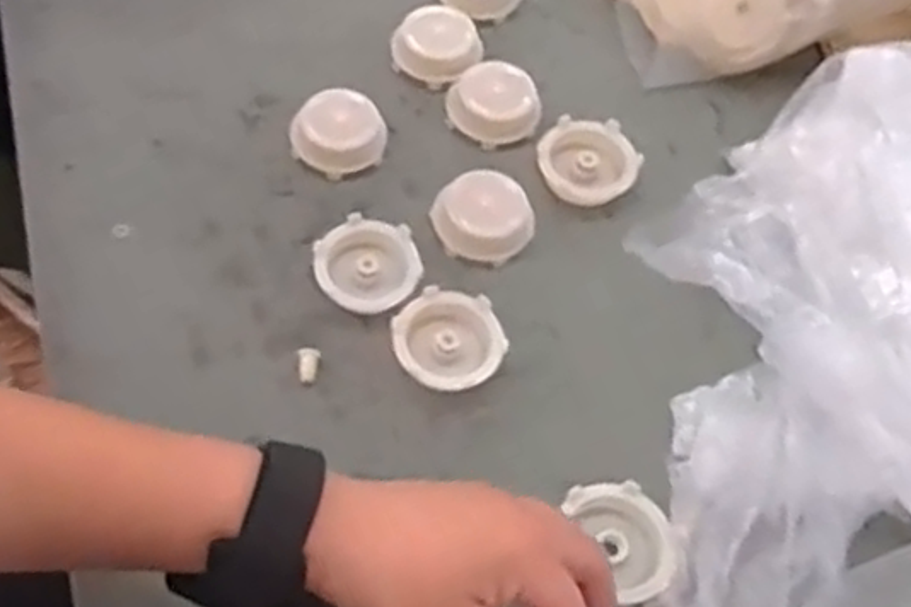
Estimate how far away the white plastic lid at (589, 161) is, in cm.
61.4
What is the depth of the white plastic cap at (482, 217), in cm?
59.0
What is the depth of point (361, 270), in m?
0.566
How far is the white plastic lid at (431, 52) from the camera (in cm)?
65.1
